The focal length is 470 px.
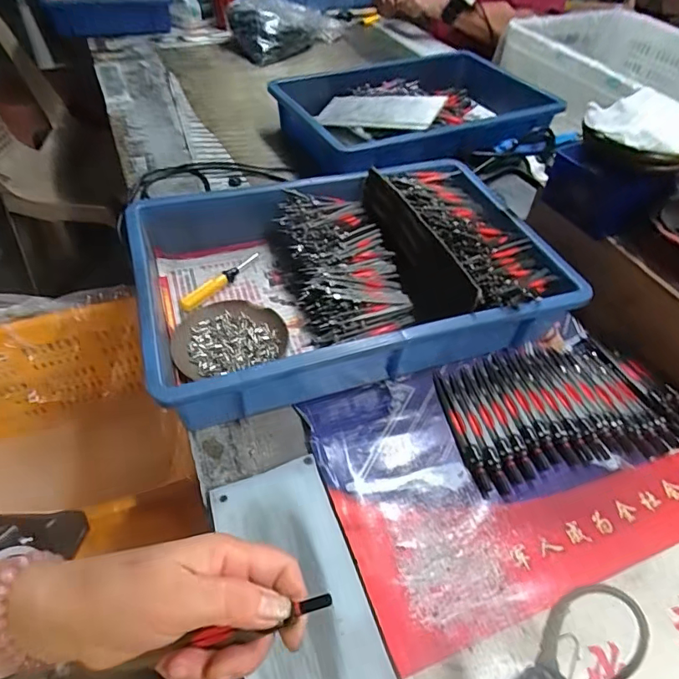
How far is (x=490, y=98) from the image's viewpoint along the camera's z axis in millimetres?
992

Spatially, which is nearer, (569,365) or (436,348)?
(436,348)

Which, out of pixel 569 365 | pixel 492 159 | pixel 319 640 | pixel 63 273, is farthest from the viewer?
pixel 63 273

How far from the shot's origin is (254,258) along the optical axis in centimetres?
59.3

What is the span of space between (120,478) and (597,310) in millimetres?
758

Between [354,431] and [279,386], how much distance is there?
0.088 m

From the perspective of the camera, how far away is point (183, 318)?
0.519 meters

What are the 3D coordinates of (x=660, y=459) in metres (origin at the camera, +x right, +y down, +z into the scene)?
(0.302, 0.113, 0.447)

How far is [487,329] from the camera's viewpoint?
464 mm

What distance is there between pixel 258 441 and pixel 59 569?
196 mm

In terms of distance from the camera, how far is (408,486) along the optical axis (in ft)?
1.355

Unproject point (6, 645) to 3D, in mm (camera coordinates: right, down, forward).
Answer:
(-170, 157, 242)

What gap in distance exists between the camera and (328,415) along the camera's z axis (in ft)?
1.497

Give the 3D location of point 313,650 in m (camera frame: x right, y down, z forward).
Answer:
(-0.018, 0.213, 0.324)

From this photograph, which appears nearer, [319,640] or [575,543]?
[319,640]

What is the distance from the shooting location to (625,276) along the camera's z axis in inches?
20.64

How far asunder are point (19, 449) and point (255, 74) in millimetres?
887

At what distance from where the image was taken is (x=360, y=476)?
16.36 inches

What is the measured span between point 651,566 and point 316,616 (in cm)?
27.2

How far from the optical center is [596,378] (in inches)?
19.80

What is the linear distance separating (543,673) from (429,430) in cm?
21.9

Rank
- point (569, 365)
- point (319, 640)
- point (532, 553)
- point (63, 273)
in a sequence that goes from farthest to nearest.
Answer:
point (63, 273)
point (569, 365)
point (532, 553)
point (319, 640)
